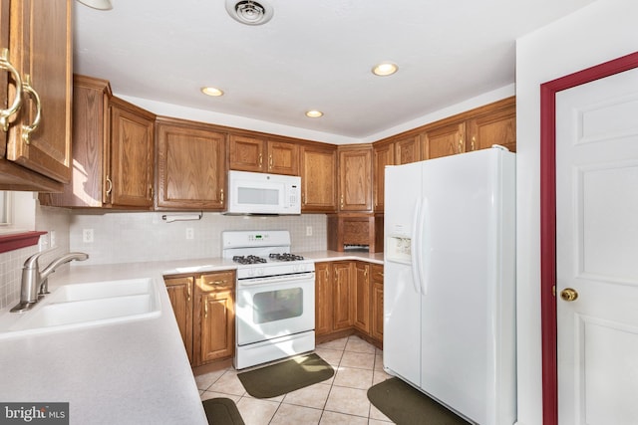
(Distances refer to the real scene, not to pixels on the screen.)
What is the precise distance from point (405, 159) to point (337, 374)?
2057 mm

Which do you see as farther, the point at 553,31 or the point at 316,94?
the point at 316,94

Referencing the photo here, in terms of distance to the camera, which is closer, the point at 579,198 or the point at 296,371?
the point at 579,198

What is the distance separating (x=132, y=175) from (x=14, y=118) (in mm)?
2091

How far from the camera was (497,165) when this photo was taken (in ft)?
5.70

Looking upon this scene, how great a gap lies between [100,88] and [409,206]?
2265 mm

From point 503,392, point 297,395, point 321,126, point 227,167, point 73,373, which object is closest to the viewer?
point 73,373

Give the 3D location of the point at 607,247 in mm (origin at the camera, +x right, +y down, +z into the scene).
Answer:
(1380, 167, 1435)

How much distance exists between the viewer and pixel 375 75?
2.18 metres

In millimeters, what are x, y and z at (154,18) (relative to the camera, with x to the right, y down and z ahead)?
(-866, -1021, 1575)

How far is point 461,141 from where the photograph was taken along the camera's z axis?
244 cm

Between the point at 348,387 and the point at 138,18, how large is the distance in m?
2.75

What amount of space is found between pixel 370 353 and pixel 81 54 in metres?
3.26

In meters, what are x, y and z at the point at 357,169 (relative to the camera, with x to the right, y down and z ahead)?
(0.44, -0.49, 3.44)

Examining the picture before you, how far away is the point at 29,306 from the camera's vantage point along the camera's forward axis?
4.44 ft

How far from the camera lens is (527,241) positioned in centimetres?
173

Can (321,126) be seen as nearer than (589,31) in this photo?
No

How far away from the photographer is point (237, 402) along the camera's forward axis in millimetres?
2127

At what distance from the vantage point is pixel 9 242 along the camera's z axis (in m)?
1.32

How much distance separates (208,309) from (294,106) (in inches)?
76.8

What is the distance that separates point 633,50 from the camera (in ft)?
4.41

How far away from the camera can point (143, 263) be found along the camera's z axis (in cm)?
269

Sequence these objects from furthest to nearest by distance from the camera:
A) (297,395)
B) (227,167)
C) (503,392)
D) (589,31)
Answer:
(227,167) → (297,395) → (503,392) → (589,31)
